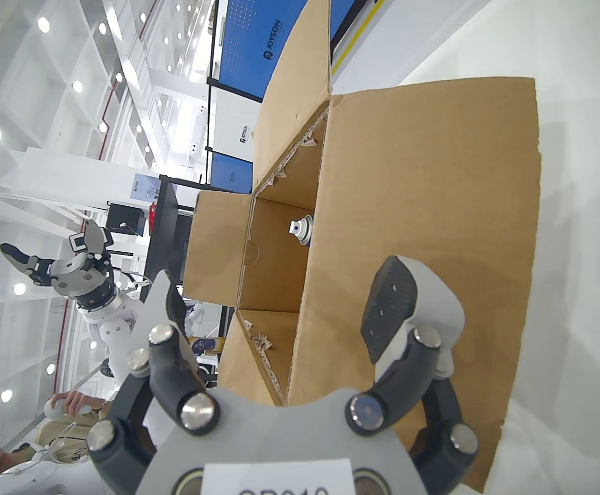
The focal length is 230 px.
1. What is the distance between the camera and the spot at (x=395, y=365) in metres?
0.068 m
2. How far is the spot at (x=408, y=324) from me, looking through this camera in metres?
0.075 m
3. Say the depth of the spot at (x=237, y=227). Answer in metres.
0.469 m
4. Less than 0.05 m between the lens and the spot at (x=125, y=393)? Reply YES or NO.
NO
5. Find which of the spot at (x=56, y=254) and the spot at (x=296, y=195) lies farther from the camera.
the spot at (x=56, y=254)
6. How far is the spot at (x=526, y=75) from me, looking through this camera in metres?
0.170 m
7. If I drew a straight line from the spot at (x=237, y=227) to the spot at (x=56, y=254), how long would it be in metres?
5.550 m
